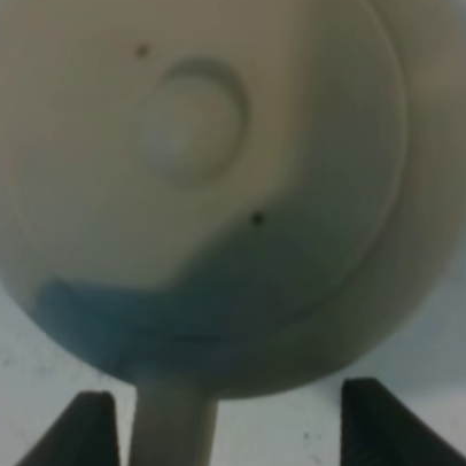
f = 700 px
wrist camera: gripper needs up or down to point at the brown teapot near <194, 162>? up
In the approach direction, what's the distance between the fingertips and the brown teapot near <194, 162>? 5 centimetres
